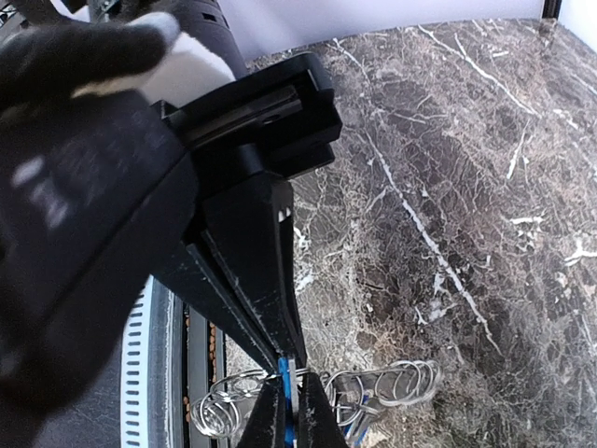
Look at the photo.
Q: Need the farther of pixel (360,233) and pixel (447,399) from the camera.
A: pixel (360,233)
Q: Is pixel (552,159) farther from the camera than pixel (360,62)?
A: no
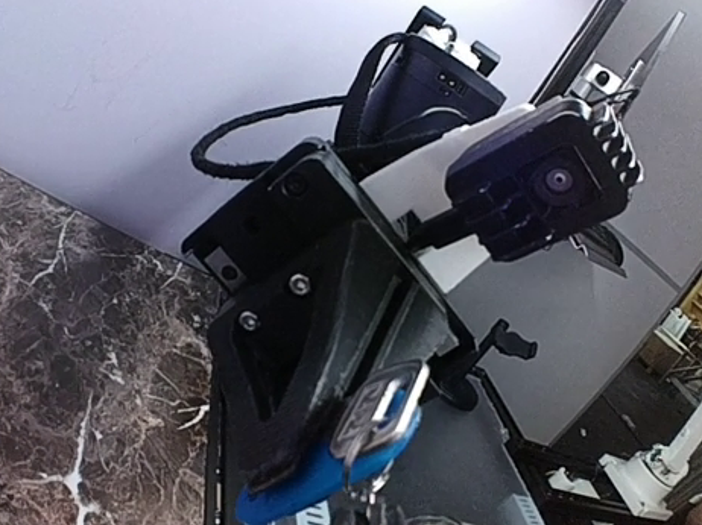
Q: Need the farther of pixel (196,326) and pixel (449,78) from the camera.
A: pixel (196,326)
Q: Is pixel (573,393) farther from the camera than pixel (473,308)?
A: yes
